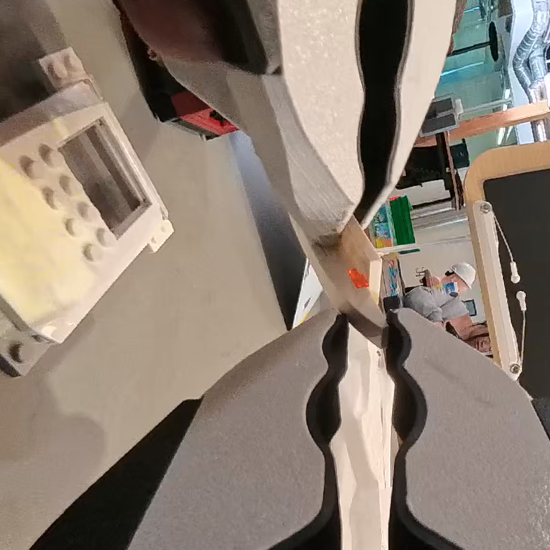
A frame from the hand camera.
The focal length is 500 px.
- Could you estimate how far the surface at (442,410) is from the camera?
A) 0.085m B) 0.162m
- A
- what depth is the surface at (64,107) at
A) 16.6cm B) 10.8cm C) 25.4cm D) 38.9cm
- A
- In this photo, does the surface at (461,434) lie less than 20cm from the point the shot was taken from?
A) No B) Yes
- B
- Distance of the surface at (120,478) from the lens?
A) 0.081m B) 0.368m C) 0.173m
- A
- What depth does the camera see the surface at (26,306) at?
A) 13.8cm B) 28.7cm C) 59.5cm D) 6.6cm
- A
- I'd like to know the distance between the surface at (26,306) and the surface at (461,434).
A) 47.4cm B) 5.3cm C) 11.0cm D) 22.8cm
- C
